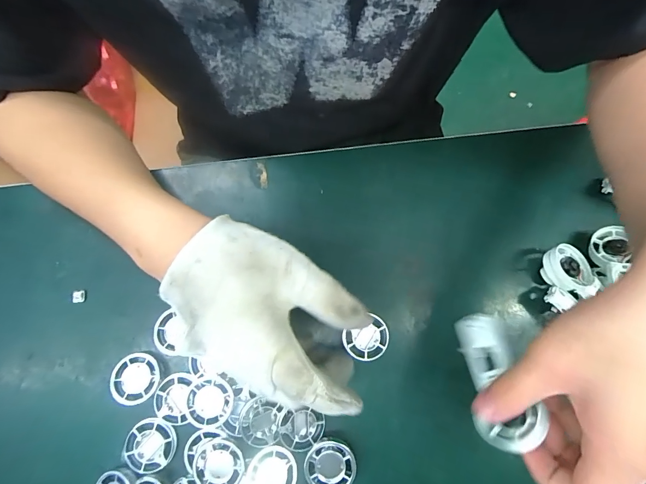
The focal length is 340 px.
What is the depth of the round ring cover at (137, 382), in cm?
28.6
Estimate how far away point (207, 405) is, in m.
0.28
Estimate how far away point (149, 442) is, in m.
0.28
